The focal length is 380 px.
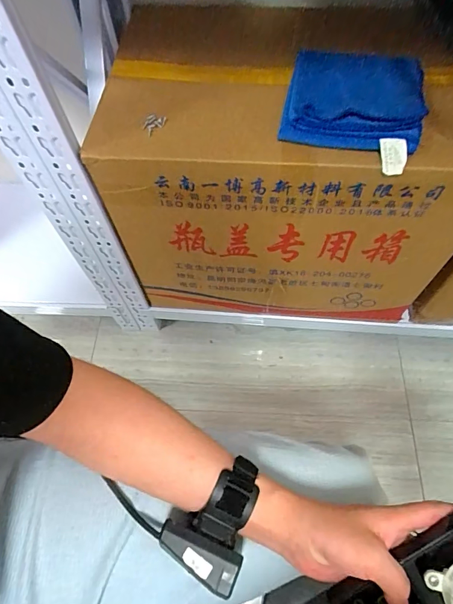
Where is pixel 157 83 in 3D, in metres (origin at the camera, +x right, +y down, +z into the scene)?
(-0.108, -0.341, 0.596)

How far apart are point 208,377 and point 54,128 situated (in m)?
0.677

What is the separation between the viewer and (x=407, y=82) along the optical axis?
493 millimetres

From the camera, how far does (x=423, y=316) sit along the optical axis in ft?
2.778

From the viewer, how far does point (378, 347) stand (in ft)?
3.323

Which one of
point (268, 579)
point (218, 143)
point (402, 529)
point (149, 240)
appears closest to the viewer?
point (402, 529)

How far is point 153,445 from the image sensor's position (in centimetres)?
31.9

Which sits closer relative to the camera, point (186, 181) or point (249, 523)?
point (249, 523)

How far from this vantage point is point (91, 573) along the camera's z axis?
1.080 feet

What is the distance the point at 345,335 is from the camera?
102.2 cm

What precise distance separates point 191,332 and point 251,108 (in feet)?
2.085

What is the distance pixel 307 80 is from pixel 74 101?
16.64 inches

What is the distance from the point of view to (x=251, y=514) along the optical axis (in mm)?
309

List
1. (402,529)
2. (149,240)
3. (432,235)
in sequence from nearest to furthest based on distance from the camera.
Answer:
(402,529)
(432,235)
(149,240)

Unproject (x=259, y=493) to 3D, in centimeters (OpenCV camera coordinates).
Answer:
(2.7, 15.8, 31.4)

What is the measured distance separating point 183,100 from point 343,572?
1.969ft

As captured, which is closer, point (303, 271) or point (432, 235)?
point (432, 235)

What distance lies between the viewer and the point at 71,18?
76.7 centimetres

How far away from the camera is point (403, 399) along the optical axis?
944 mm

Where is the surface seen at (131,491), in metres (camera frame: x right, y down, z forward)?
(-0.085, 0.169, 0.341)

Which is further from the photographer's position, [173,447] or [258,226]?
[258,226]

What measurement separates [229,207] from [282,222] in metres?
0.087

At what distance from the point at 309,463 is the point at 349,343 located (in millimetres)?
697
